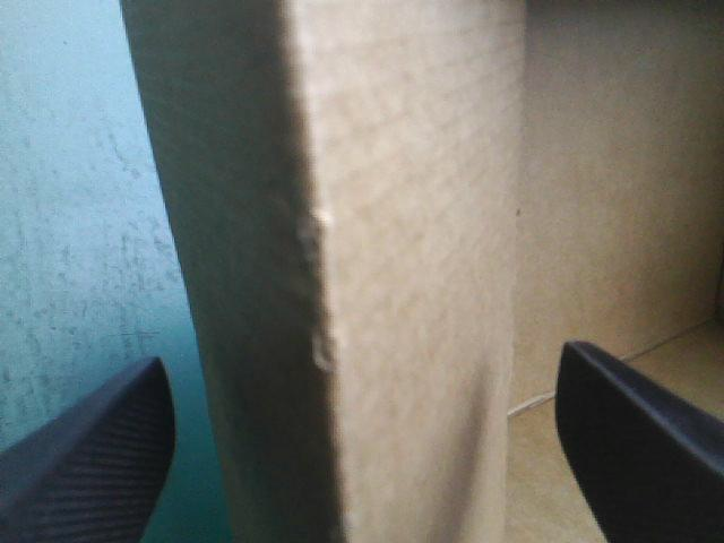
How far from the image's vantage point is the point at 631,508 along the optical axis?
0.303ft

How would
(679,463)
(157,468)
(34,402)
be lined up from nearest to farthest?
(679,463) < (157,468) < (34,402)

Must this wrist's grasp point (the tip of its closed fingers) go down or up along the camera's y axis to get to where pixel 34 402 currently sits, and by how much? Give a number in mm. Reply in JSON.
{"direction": "down", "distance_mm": 49}

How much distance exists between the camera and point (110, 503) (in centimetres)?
9.3

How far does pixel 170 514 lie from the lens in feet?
0.97

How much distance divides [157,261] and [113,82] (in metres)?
0.13

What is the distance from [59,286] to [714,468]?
32.2 cm

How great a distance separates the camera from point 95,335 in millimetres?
314

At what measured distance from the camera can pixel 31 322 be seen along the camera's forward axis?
30.2cm

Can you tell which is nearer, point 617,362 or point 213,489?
point 617,362

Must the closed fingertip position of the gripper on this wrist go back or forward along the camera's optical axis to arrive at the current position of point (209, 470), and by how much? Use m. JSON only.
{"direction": "forward", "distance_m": 0.194}

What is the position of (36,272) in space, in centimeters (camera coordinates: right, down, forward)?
(-17.7, 1.6, 31.1)

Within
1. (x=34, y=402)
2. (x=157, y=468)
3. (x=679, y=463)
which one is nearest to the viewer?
(x=679, y=463)

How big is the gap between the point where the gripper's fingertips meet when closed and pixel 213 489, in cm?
23.2

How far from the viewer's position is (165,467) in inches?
4.52

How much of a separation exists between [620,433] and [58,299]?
301 mm

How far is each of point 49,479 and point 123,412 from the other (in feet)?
0.07

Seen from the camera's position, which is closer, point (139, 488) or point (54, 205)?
point (139, 488)

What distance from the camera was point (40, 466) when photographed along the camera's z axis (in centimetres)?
7.7

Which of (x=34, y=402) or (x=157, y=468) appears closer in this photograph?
(x=157, y=468)

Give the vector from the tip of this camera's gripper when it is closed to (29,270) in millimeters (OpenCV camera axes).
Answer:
(-181, -17, 190)

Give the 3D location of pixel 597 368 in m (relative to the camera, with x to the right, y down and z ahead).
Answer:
(0.043, 0.023, 0.102)

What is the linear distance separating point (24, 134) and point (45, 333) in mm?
121

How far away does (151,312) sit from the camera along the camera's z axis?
1.086ft

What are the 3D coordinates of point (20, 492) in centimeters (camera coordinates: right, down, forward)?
(-4.2, 3.1, 7.1)

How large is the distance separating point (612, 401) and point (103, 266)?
0.30 meters

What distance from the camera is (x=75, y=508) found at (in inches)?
3.23
